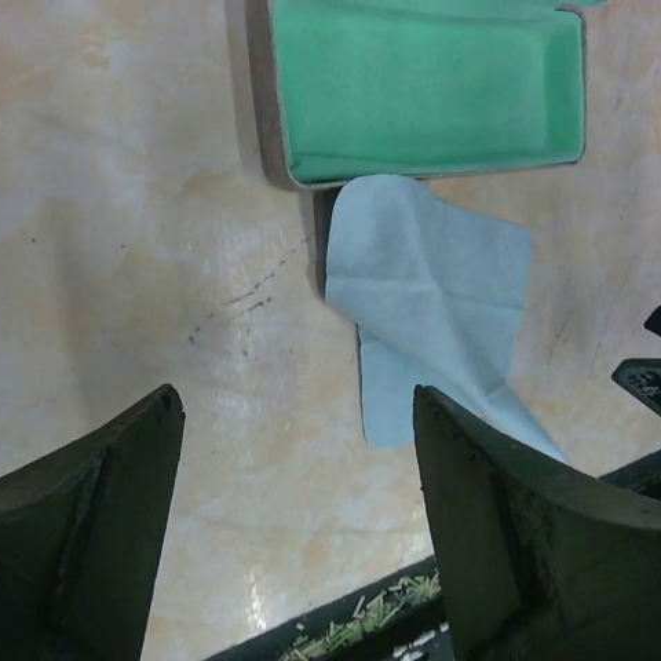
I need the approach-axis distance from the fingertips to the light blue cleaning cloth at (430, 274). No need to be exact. Roughly 7 centimetres
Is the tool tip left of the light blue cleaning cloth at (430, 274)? Yep
